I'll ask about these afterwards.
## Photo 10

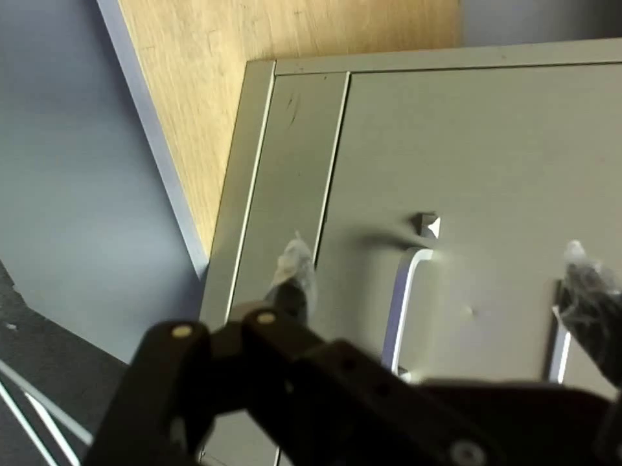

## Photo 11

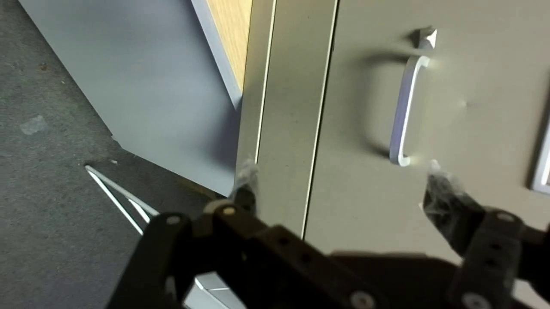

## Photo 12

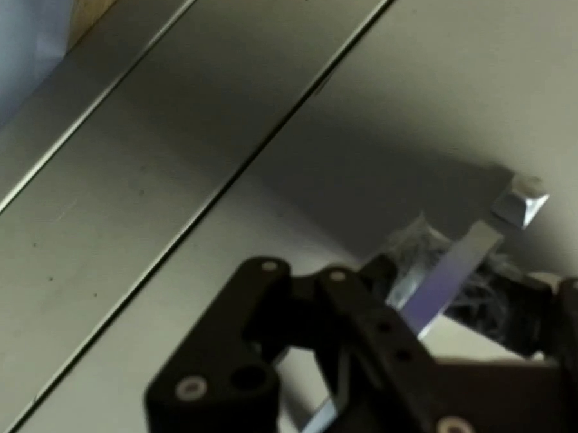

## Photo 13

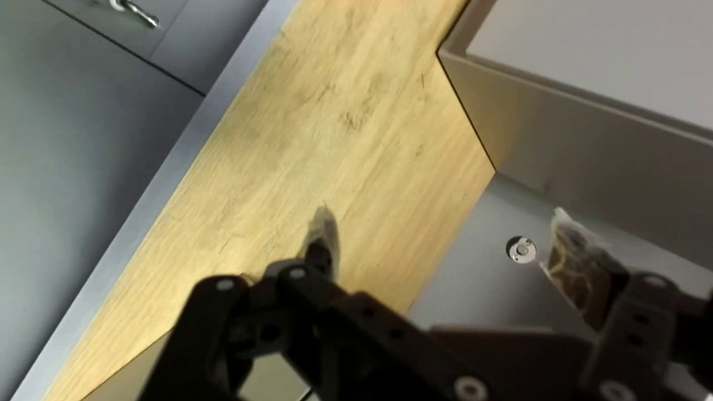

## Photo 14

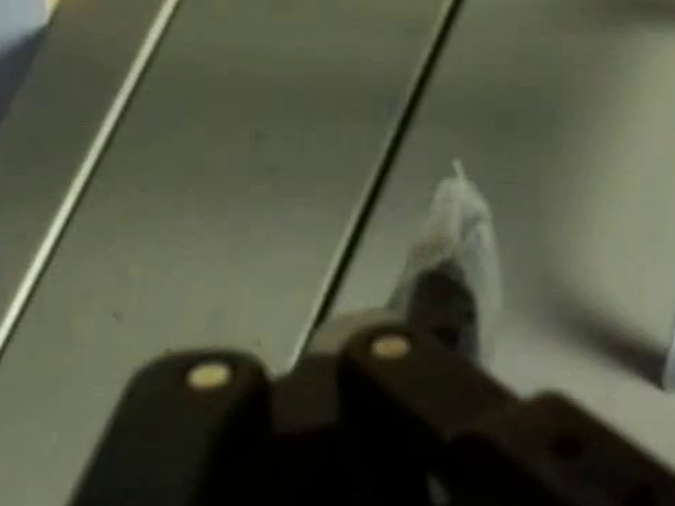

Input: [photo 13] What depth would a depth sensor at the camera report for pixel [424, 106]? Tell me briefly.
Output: Pixel [424, 106] appears at a camera distance of 44.3 centimetres.
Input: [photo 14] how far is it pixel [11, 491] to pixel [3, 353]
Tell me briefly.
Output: The distance separating pixel [11, 491] and pixel [3, 353] is roughly 3.8 centimetres.
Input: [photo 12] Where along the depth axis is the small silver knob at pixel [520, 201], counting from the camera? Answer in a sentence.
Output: The small silver knob at pixel [520, 201] lies at roughly 15.8 centimetres from the camera.
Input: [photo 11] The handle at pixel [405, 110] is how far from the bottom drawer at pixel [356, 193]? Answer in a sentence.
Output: The real-world distance between the bottom drawer at pixel [356, 193] and the handle at pixel [405, 110] is approximately 10.2 centimetres.
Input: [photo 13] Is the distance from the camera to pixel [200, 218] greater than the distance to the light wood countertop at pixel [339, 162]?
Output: no
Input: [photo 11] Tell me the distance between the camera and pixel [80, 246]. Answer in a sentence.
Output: Relative to the camera, pixel [80, 246] sits at a depth of 111.7 centimetres.
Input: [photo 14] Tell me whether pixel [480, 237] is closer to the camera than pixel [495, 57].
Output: yes
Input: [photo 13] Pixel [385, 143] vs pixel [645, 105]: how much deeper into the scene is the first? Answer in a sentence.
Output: Subtracting the depth of pixel [645, 105] from that of pixel [385, 143] gives 9.8 centimetres.
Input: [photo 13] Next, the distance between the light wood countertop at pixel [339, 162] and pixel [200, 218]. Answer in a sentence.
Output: The light wood countertop at pixel [339, 162] and pixel [200, 218] are 13.8 centimetres apart.
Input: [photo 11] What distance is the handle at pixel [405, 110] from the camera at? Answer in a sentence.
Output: The estimated depth of the handle at pixel [405, 110] from the camera is 25.1 centimetres.
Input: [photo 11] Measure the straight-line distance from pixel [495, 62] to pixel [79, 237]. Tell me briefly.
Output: The Euclidean distance from pixel [495, 62] to pixel [79, 237] measures 127.5 centimetres.
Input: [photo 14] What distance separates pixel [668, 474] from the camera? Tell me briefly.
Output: Looking through the camera, pixel [668, 474] is about 8.7 centimetres away.
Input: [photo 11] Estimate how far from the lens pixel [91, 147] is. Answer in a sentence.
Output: From where the picture was taken, pixel [91, 147] is about 106.6 centimetres away.
